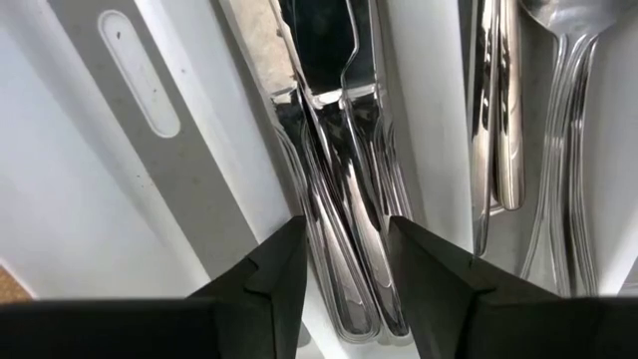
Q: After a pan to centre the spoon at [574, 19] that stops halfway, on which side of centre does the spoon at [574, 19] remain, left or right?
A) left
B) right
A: B)
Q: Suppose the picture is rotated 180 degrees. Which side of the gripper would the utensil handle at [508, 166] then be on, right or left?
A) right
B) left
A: B)
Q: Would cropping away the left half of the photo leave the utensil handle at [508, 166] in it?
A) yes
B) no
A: A)
